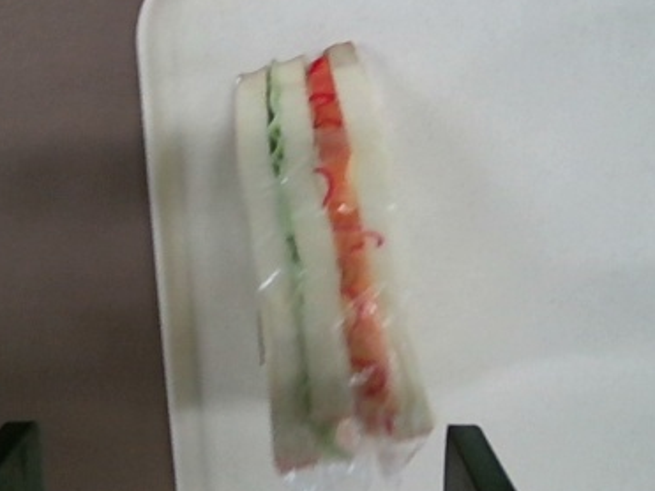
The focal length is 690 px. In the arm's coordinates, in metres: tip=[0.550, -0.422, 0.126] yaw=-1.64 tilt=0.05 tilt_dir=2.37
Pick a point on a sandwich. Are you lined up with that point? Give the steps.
Sandwich: at (327, 256)
Spot straight below the gripper: (263, 353)
Gap right in the image ≈ 0.019 m
Gap up in the image ≈ 0.026 m
Image right, in the arm's axes = (cos(yaw), sin(yaw)) = (cos(-1.64), sin(-1.64)) = (-0.069, -0.998)
Image up, in the arm's axes = (-sin(yaw), cos(yaw)) = (0.998, -0.069)
Move = gap right × image right + gap up × image up = 0.019 × (-0.069, -0.998) + 0.026 × (0.998, -0.069) = (0.025, -0.021) m
Goal = tip + move = (0.550, -0.422) + (0.025, -0.021) = (0.575, -0.443) m
Length of the move = √(0.025² + (-0.021)²) = 0.033 m
Lined up (within 0.02 m)? 0.033 ≥ 0.02, so no
